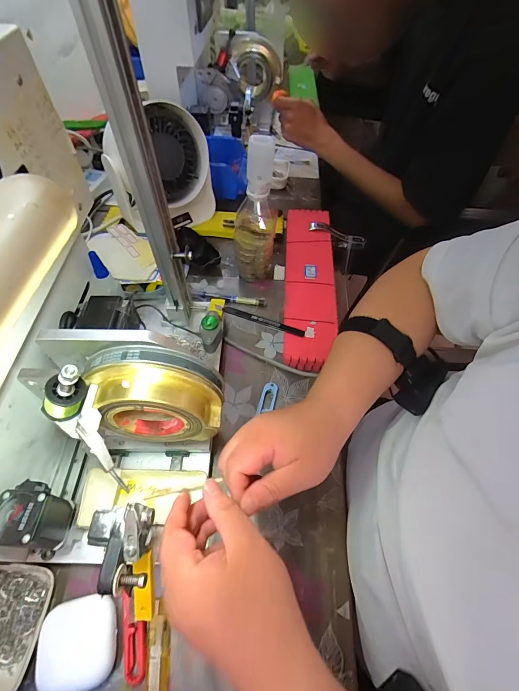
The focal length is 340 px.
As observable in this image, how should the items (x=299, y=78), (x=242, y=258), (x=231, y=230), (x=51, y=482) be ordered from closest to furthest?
(x=51, y=482) → (x=242, y=258) → (x=231, y=230) → (x=299, y=78)

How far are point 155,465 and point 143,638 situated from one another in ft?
0.51

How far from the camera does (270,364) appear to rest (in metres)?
0.49

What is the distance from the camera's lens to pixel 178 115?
0.53 m

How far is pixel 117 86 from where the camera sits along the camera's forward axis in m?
0.26

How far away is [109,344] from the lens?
0.864 feet

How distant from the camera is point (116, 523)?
0.26 meters

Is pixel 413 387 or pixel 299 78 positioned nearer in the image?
pixel 413 387

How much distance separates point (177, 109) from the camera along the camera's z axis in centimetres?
52.0

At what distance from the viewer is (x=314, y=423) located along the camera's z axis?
289 mm

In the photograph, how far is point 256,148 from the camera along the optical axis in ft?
1.35

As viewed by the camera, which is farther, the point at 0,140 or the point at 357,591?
the point at 357,591

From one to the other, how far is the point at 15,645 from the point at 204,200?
2.129 ft

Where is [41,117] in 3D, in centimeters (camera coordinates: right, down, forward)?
(-19.0, -19.8, 29.3)

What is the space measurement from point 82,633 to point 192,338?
33.9 centimetres

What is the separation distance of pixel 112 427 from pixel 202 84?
791 mm

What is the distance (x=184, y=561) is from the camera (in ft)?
0.70

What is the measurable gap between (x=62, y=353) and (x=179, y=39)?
0.69 metres

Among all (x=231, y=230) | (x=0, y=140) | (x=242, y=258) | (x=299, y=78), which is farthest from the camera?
(x=299, y=78)

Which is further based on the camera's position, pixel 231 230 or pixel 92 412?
pixel 231 230

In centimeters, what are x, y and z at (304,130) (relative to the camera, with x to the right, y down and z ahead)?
(8.9, -42.0, 65.9)

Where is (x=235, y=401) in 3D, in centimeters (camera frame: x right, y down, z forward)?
(-3.3, 7.6, 45.9)

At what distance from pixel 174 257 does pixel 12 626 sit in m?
0.40
